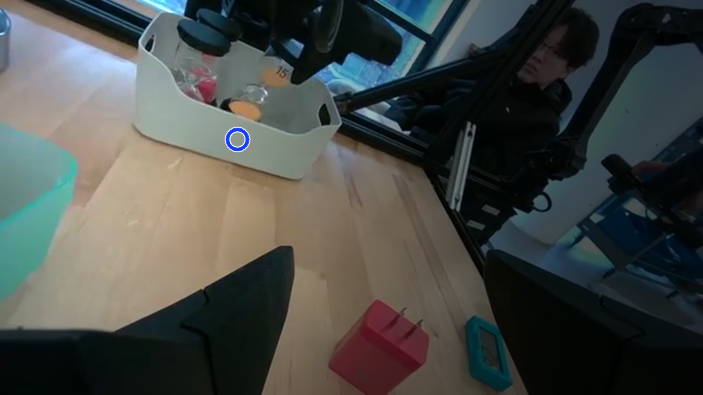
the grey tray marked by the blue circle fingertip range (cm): 28.2
